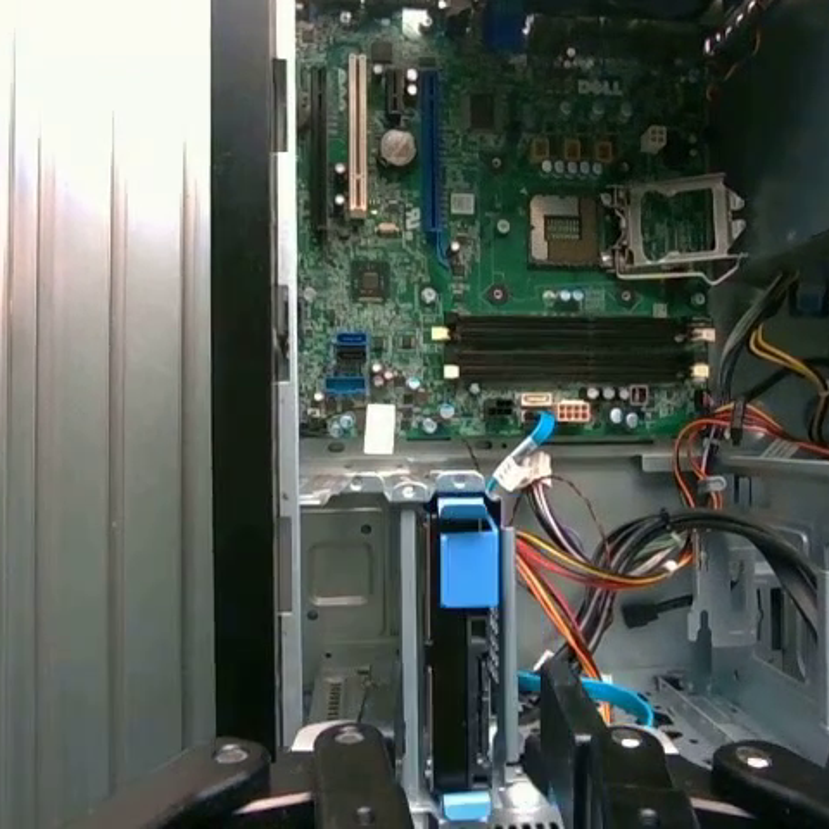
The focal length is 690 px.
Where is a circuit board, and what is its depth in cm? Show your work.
Position in the image: (461, 225)
Edge pixels: (500, 433), (502, 50)
Size in pixels = sqrt((502 - 500)^2 + (433 - 50)^2) = 383 px
True size ≈ 21.8 cm
Distance = focal length * true size / size in pixels = 690 * 21.8 / 383 = 39.3 cm
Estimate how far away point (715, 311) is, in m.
0.408
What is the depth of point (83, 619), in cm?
37.7
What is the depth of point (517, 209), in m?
0.385
